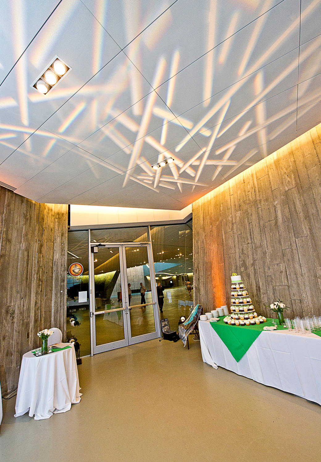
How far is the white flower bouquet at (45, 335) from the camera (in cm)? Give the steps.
Endpoints: (40, 338), (49, 329)
True size ≈ 19.2 cm
Size in pixels = sqrt((49 - 40)^2 + (338 - 329)^2) = 13 px
Focal length ≈ 220 px
Distance = focal length * true size / size in pixels = 220 * 19.2 / 13 = 324.9 cm
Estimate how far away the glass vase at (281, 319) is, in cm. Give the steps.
Endpoints: (279, 312), (282, 324)
True size ≈ 19.9 cm
Size in pixels = sqrt((282 - 279)^2 + (324 - 312)^2) = 12 px
Distance = focal length * true size / size in pixels = 220 * 19.9 / 12 = 364.8 cm
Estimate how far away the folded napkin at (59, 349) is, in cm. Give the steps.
Endpoints: (51, 348), (71, 347)
True size ≈ 31.0 cm
Size in pixels = sqrt((71 - 51)^2 + (348 - 347)^2) = 20 px
Distance = focal length * true size / size in pixels = 220 * 31.0 / 20 = 341.0 cm
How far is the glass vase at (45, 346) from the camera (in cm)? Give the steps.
Endpoints: (43, 339), (44, 354)
True size ≈ 23.6 cm
Size in pixels = sqrt((44 - 43)^2 + (354 - 339)^2) = 15 px
Distance = focal length * true size / size in pixels = 220 * 23.6 / 15 = 346.1 cm
